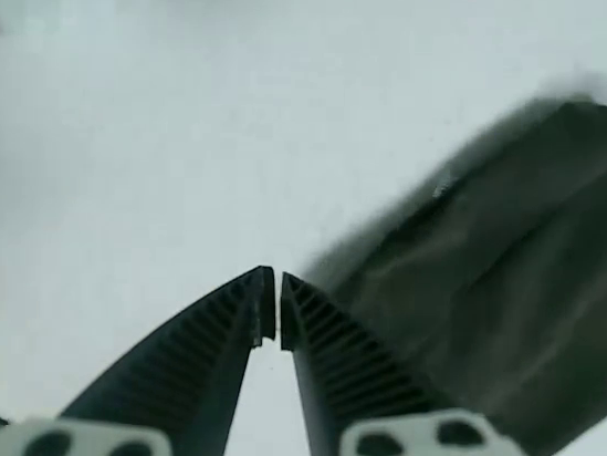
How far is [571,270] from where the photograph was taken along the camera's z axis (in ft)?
0.765

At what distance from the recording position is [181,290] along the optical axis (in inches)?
8.97

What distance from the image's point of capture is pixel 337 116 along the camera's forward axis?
0.703 ft

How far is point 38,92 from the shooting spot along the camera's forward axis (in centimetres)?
19.2

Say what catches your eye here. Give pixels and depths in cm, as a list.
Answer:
- dark shirt [512,280]: 23.3 cm

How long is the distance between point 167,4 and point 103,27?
0.026 m

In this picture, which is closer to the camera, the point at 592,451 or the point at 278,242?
the point at 278,242

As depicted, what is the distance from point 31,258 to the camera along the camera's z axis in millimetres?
211

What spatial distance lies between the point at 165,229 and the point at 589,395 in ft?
0.738

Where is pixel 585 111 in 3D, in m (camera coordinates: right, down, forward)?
(0.124, -0.051, 0.219)

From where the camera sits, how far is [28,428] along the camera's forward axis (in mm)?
74

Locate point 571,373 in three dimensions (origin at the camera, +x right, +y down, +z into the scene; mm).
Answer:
(134, 73, 254)

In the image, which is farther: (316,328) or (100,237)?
(100,237)

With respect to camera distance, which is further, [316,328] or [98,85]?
[98,85]

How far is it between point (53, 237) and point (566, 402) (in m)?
0.257

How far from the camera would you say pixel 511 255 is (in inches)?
9.09

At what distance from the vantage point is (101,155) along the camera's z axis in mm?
203

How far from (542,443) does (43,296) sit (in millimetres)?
252
